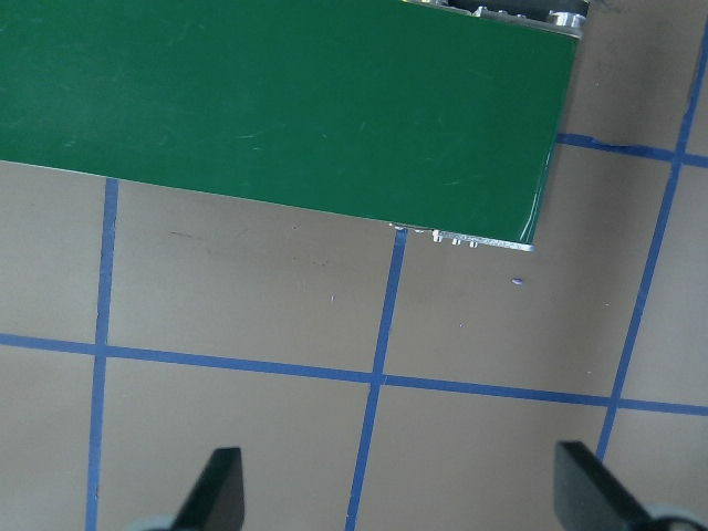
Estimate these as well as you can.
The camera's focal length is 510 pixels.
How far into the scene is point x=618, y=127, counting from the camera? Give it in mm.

447 millimetres.

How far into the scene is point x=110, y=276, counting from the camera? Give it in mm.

432 millimetres.

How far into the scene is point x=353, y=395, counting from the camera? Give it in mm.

474 millimetres.

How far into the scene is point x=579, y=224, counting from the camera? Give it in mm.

461 millimetres.

